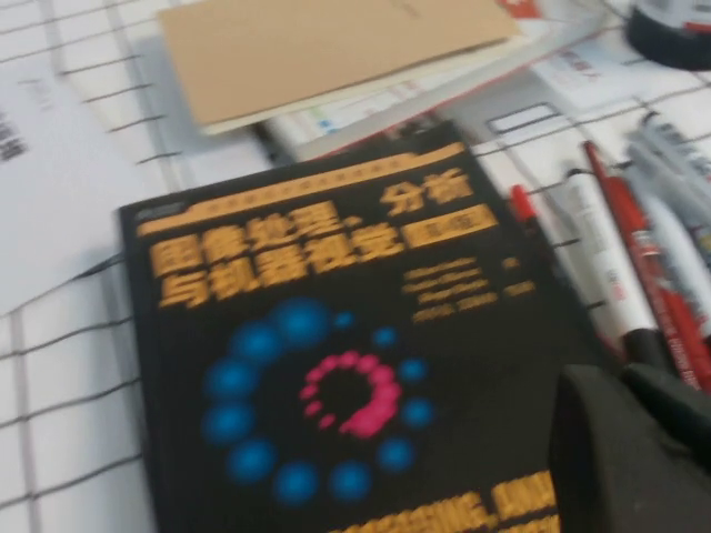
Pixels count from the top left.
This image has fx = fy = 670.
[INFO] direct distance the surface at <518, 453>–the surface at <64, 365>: 21.4 cm
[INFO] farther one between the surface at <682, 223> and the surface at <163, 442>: the surface at <682, 223>
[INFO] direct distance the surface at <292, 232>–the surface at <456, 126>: 11.1 cm
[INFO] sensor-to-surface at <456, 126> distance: 36.3 cm
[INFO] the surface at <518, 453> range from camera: 24.7 cm
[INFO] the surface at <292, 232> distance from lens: 32.3 cm
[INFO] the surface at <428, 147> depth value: 35.5 cm
